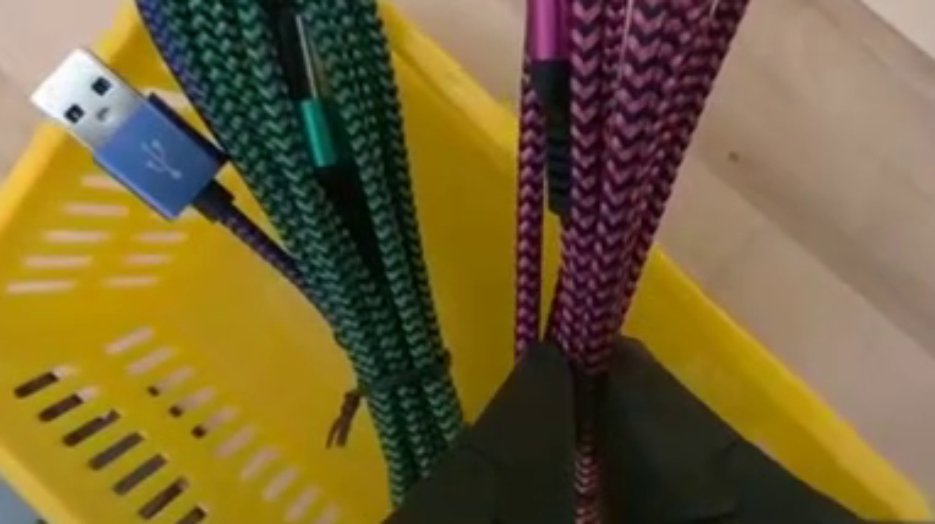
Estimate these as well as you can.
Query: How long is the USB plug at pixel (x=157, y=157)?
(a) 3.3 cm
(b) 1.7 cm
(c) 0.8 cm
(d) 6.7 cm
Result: a
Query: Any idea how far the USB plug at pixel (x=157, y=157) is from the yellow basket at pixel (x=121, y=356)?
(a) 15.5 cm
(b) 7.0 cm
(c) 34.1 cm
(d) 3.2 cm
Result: b
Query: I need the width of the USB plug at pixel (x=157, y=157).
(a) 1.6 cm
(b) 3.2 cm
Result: a
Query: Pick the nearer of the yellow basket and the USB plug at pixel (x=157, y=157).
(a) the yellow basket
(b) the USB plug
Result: b
